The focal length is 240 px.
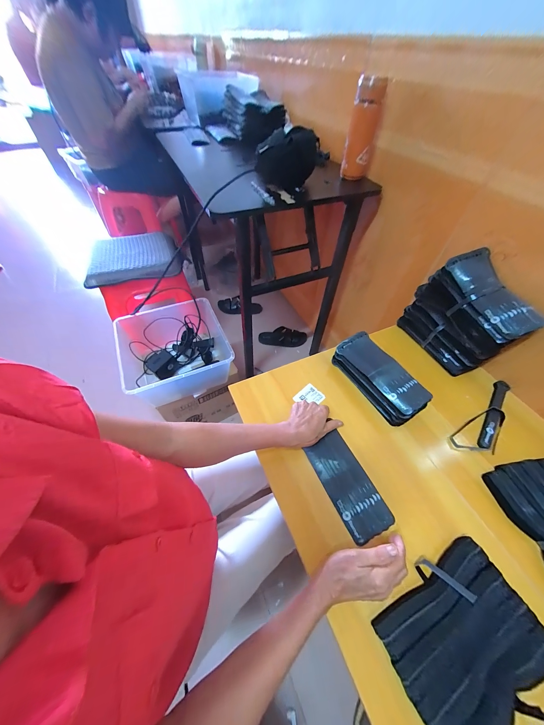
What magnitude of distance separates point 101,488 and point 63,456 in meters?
0.042

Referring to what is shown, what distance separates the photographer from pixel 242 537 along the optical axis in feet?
1.467

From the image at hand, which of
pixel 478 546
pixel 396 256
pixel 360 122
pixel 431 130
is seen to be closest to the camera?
pixel 478 546

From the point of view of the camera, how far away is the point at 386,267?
2.667 ft

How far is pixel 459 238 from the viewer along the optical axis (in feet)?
1.971

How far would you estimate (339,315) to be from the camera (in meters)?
1.021

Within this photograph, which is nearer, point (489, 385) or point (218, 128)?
point (489, 385)

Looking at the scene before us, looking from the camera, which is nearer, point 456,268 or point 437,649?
point 437,649

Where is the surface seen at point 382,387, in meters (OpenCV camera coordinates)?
(0.223, 0.051, 0.491)

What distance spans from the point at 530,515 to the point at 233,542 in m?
0.514

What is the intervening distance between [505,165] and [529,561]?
711 millimetres

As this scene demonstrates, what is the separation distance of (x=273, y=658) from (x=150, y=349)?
0.828 meters

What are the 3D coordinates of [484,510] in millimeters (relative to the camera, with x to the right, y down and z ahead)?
(360, 251, 411)

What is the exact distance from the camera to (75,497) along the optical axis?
195 millimetres

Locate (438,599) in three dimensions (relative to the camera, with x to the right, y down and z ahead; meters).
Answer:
(0.229, 0.326, 0.335)

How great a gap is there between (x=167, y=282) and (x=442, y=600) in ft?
3.367

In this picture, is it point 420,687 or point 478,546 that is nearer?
point 420,687

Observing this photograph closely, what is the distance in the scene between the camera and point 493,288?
19.78 inches

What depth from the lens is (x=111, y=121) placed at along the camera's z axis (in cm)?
112.5

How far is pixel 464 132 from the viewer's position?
51.9 cm

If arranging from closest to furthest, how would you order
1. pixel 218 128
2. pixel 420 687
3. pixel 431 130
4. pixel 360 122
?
pixel 420 687
pixel 431 130
pixel 360 122
pixel 218 128

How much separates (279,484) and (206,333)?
0.642 meters

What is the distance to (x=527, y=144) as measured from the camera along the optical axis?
0.451 meters
